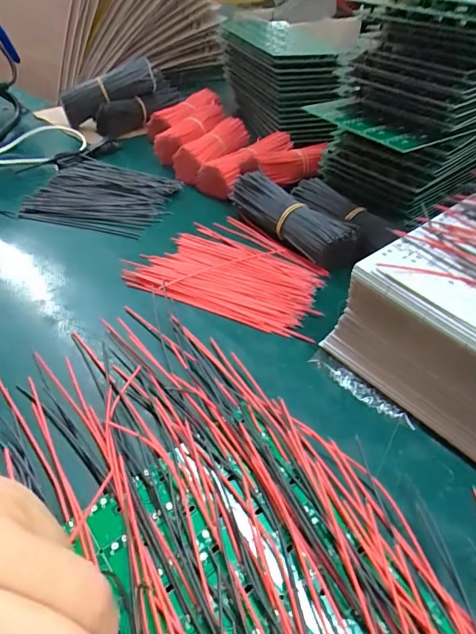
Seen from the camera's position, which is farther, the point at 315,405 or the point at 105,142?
the point at 105,142

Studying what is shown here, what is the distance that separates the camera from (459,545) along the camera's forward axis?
0.611ft

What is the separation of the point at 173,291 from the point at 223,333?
2.13 inches

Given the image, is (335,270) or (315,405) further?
(335,270)

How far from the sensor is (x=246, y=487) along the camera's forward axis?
19.6 cm

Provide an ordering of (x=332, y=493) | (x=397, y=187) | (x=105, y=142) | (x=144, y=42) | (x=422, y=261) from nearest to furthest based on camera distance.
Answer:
(x=332, y=493) < (x=422, y=261) < (x=397, y=187) < (x=105, y=142) < (x=144, y=42)

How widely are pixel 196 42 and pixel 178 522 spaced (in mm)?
800

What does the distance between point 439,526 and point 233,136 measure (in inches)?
17.05

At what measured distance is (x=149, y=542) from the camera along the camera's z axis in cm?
17.5

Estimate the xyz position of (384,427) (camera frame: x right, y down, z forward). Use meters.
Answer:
(0.083, 0.062, 0.230)

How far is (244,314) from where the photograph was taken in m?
0.29

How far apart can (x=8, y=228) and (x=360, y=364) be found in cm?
31.5

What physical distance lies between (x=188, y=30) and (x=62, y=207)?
20.49 inches

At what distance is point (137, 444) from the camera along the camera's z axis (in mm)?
205

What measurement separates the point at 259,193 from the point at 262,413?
216 millimetres

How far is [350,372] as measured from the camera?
0.25m

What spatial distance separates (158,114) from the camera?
48.7 cm

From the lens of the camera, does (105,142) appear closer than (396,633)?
No

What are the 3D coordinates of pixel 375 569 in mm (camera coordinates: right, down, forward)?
(58, 106, 171)

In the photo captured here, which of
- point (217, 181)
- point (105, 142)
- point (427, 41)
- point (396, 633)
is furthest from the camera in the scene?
point (105, 142)

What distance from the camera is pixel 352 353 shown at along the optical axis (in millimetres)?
260

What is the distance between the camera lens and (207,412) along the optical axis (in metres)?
0.22

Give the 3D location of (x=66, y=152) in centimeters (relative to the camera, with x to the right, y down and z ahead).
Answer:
(-18.9, -18.1, 44.9)
